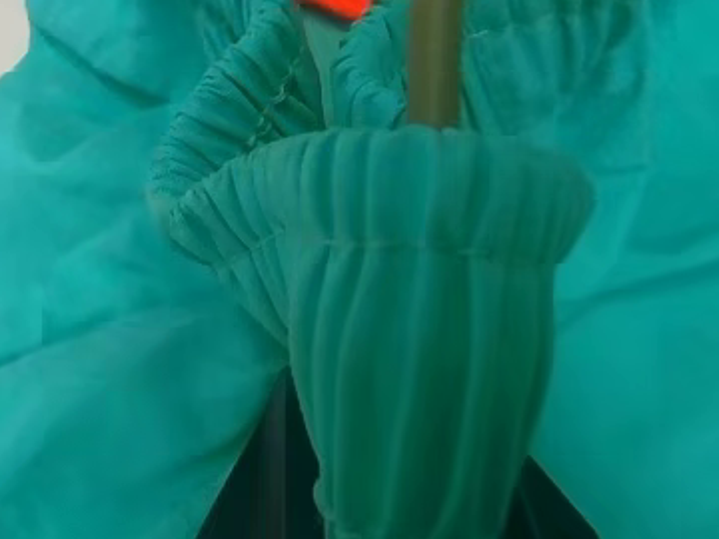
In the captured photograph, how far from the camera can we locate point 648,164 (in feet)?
0.347

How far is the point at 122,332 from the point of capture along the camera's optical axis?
0.327 ft

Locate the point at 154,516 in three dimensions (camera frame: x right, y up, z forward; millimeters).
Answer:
(-24, -29, 91)

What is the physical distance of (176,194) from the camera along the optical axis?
83mm

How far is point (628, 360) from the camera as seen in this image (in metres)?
0.103

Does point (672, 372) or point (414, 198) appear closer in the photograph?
point (414, 198)

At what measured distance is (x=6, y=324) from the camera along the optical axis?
11.3cm

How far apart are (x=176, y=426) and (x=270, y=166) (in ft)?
0.135

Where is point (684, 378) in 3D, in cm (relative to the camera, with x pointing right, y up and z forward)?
(4.1, -1.4, 10.3)

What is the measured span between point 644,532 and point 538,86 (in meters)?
0.055

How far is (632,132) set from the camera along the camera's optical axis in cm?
10.5

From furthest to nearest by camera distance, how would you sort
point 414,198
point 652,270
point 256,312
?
point 652,270 → point 256,312 → point 414,198

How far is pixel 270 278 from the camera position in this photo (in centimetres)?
7.2

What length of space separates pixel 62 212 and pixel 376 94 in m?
0.062

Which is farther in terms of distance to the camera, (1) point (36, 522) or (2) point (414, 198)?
(1) point (36, 522)

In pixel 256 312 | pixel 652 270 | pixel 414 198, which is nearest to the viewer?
pixel 414 198

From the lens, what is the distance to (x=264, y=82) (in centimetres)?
9.0

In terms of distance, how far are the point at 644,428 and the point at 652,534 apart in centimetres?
1.3

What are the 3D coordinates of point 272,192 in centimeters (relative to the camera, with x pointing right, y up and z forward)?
(-0.7, 0.6, 6.5)

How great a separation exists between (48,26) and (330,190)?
9.4 cm

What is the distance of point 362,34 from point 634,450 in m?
0.060

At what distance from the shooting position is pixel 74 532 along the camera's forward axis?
0.090 metres
